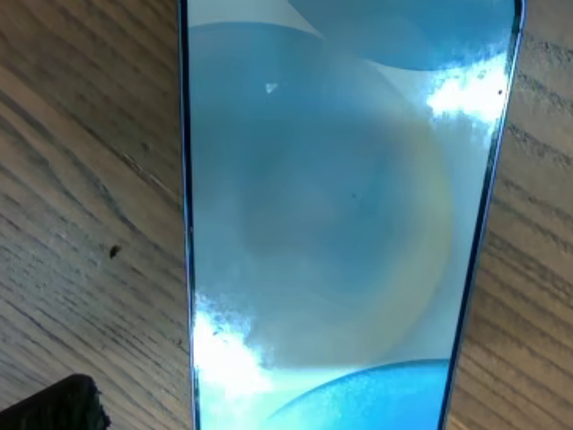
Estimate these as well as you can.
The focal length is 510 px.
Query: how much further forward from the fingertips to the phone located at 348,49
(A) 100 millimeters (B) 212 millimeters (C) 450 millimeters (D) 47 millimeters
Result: (D) 47 millimeters
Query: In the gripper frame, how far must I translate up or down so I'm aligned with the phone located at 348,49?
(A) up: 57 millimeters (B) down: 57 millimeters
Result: (A) up: 57 millimeters
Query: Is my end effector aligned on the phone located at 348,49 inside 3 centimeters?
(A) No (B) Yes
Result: (A) No
